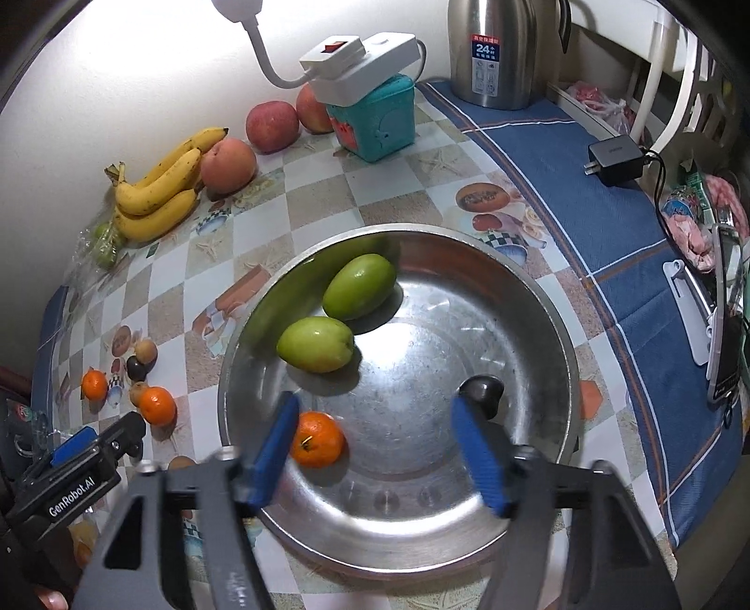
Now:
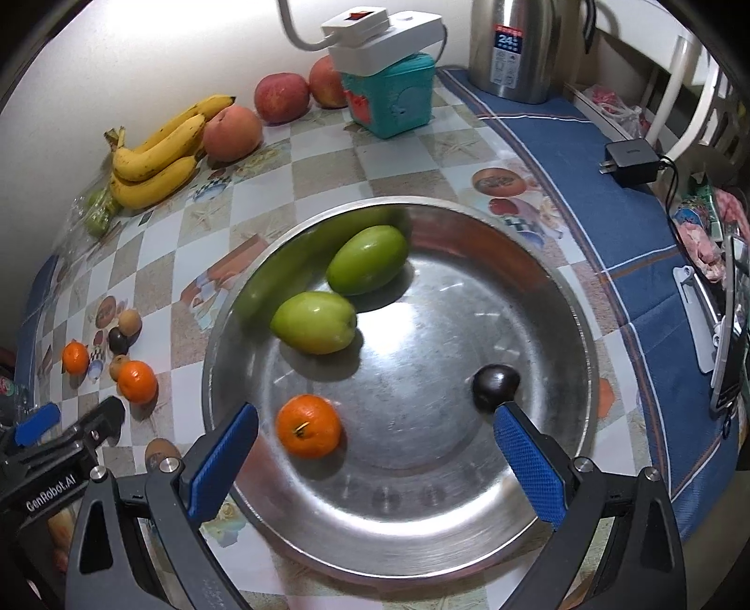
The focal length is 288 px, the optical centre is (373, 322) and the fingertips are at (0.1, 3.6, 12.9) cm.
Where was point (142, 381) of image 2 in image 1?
[162, 405]
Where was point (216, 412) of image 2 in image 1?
[232, 430]
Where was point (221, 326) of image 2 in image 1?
[232, 352]
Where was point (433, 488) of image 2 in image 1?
[429, 491]
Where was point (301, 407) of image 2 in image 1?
[306, 422]
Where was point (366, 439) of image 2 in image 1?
[367, 449]
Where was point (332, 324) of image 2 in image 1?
[332, 345]
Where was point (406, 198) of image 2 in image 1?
[391, 226]
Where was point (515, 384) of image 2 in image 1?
[499, 392]
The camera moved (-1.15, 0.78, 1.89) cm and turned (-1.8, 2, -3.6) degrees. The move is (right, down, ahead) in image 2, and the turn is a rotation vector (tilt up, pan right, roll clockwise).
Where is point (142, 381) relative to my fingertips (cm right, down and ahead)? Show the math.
Match in image 1: (162, 405)
Lens distortion: too large to triangulate
Depth by eye ≈ 17.1 cm
Right of the camera ≈ -18.4 cm
Down from the camera ≈ 4.7 cm
Offset = (right, down, depth) - fingertips = (-18.4, 4.7, 17.1) - (0.1, 3.6, 12.9) = (-18.5, 1.1, 4.2) cm
Between the fingers? no
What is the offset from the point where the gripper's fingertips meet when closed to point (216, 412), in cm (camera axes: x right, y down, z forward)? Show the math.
Match in image 1: (232, 430)
Lens distortion: too large to triangulate
Depth by eye ≈ 14.9 cm
Right of the camera ≈ -9.5 cm
Down from the camera ≈ 5.4 cm
Offset = (right, down, depth) - fingertips = (-9.5, 5.4, 14.9) - (0.1, 3.6, 12.9) = (-9.6, 1.8, 2.0) cm
Between the fingers? no
